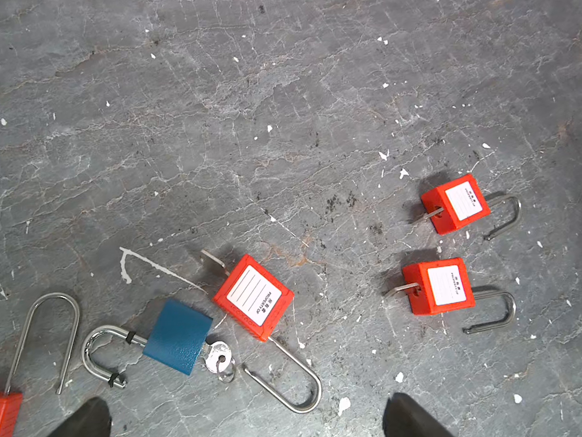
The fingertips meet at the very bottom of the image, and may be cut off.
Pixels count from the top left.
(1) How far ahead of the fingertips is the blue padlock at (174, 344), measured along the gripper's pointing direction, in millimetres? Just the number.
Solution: 92
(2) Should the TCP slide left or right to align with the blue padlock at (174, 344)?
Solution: left
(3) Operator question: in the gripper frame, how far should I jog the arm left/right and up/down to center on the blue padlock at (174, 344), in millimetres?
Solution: left by 47, down by 59
